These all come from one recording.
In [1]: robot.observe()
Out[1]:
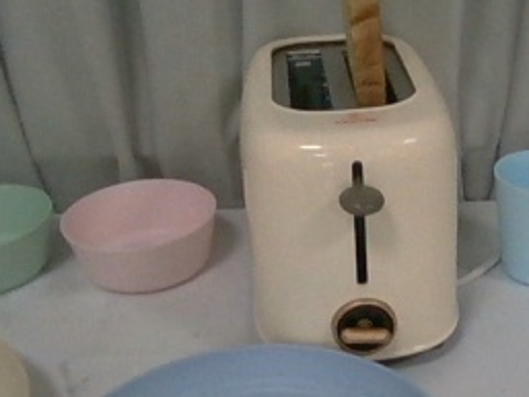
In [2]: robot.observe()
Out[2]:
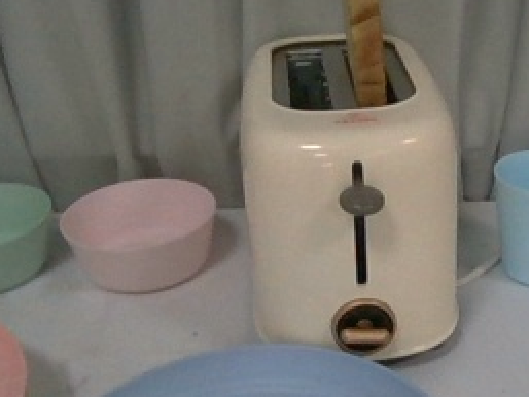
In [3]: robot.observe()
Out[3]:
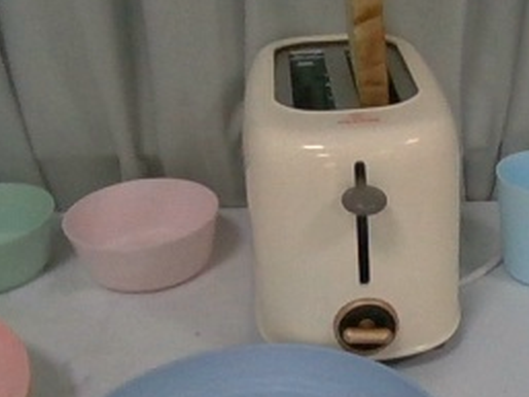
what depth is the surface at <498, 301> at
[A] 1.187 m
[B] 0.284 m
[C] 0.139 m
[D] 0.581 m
[D]

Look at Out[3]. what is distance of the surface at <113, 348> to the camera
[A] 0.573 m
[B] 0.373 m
[A]

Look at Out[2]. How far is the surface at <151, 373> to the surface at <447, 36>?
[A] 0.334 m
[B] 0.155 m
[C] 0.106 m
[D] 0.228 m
[A]

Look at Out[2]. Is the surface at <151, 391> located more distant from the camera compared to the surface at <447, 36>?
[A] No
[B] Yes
[A]

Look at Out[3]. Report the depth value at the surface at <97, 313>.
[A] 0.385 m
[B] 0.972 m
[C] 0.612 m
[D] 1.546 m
[C]

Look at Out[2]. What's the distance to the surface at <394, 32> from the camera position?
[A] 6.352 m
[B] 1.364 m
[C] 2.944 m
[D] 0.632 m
[D]

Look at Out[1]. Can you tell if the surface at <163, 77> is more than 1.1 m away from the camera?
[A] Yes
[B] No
[B]

